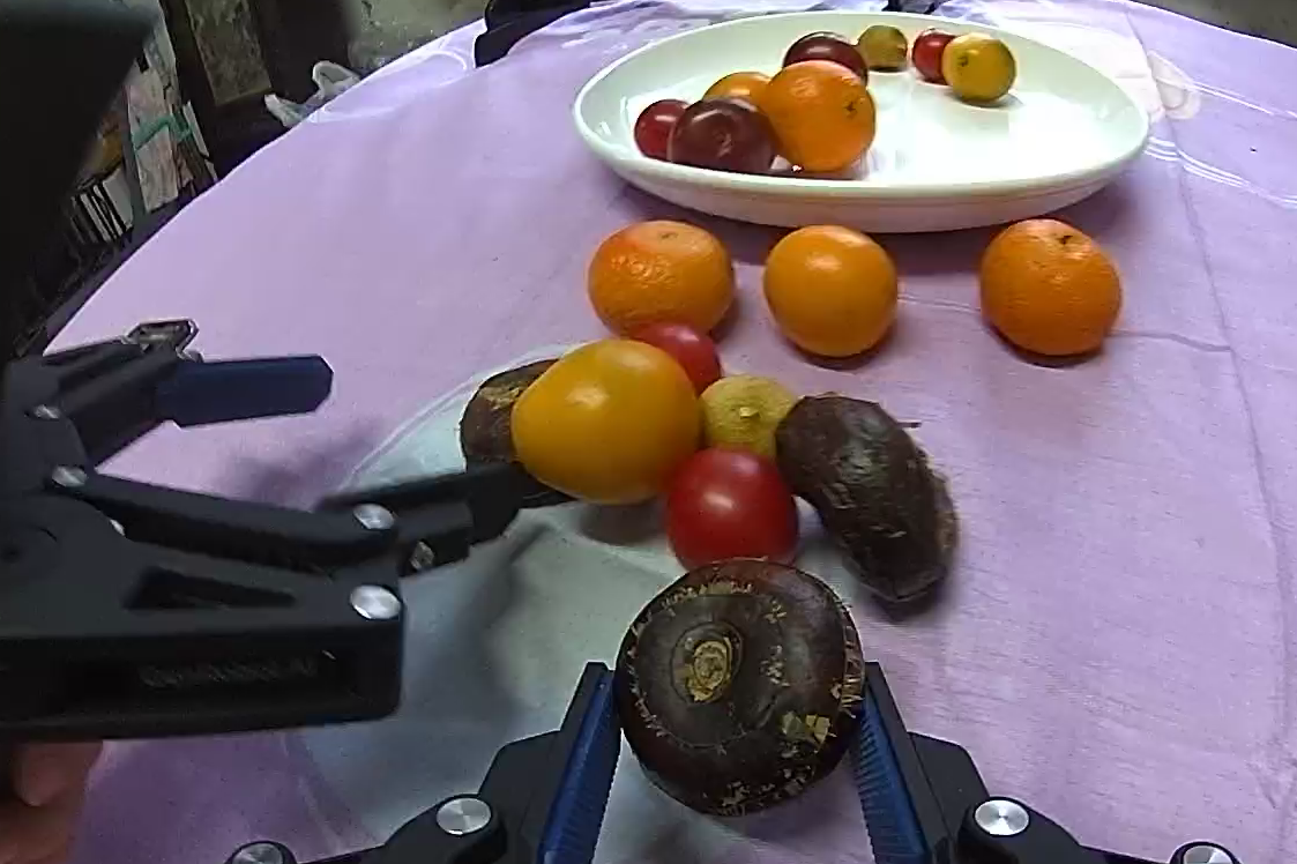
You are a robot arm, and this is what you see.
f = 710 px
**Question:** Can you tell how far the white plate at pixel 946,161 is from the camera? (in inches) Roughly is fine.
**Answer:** 10 in.

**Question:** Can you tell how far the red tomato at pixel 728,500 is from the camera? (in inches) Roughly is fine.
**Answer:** 6 in.

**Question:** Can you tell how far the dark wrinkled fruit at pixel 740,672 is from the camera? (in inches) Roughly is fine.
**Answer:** 4 in.

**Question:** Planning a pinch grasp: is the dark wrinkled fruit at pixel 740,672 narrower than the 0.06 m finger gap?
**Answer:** Yes.

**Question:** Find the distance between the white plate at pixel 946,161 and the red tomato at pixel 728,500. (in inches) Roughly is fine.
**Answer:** 8 in.

